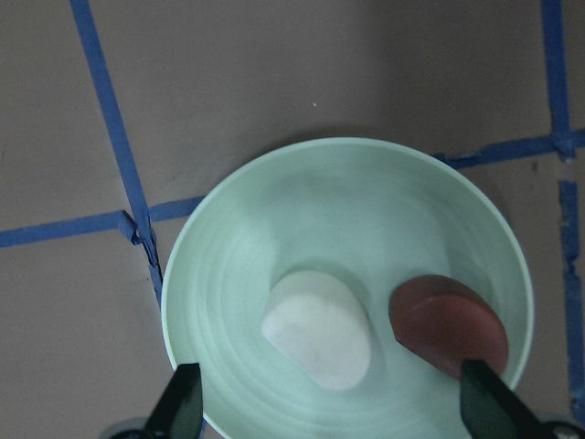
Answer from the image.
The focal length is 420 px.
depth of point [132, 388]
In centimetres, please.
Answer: 27.8 centimetres
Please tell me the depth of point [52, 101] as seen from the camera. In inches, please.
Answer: 9.3 inches
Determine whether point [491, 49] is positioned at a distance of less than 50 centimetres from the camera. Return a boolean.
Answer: True
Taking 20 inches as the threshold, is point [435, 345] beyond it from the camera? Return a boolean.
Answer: False
